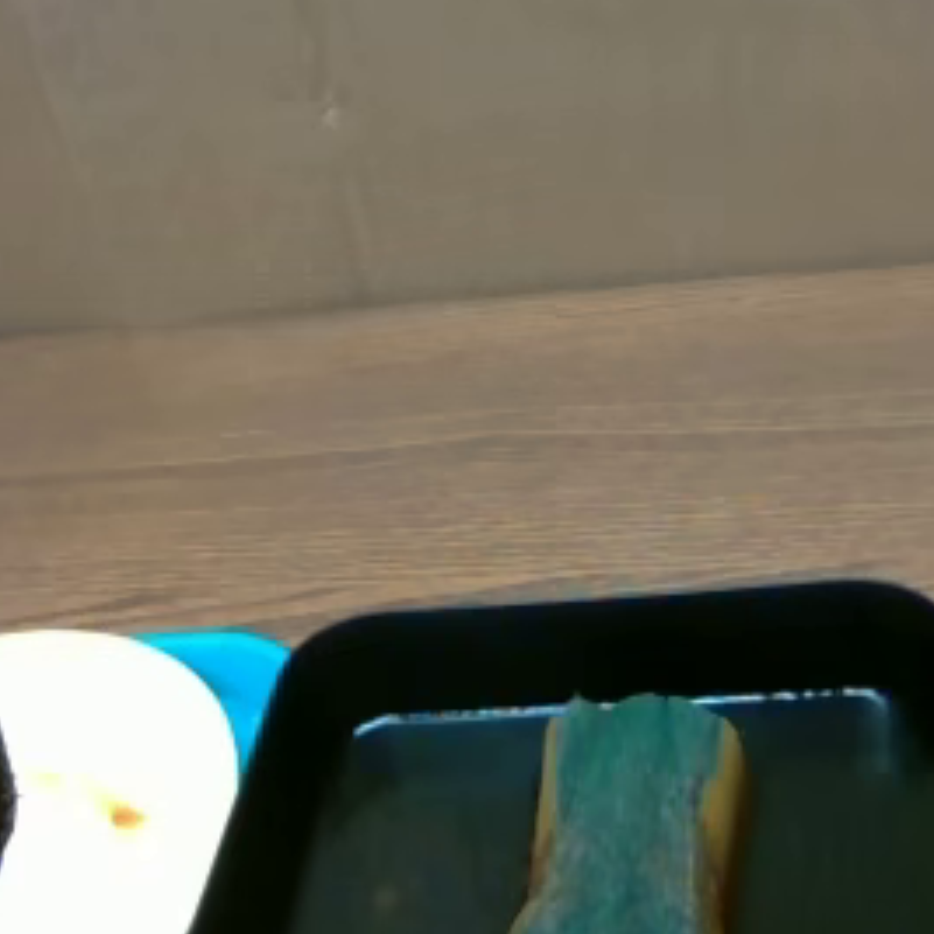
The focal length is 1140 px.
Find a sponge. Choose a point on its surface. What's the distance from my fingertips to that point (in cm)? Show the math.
Where the fingertips would meet: pixel (543, 751), depth ≈ 9.5 cm
Sponge: pixel (634, 813), depth ≈ 27.5 cm
Forward = object depth - fingertip depth = 27.5 - 9.5 = 18.0 cm
Right of the fingertips ≈ 2.2 cm
Down from the fingertips ≈ 8.1 cm
Total distance = sqrt(forward^2 + right^2 + down^2) = sqrt(18.0^2 + 2.2^2 + 8.1^2) = 19.9 cm
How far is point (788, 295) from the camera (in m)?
0.601
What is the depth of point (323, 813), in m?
0.318
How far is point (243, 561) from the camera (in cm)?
44.8
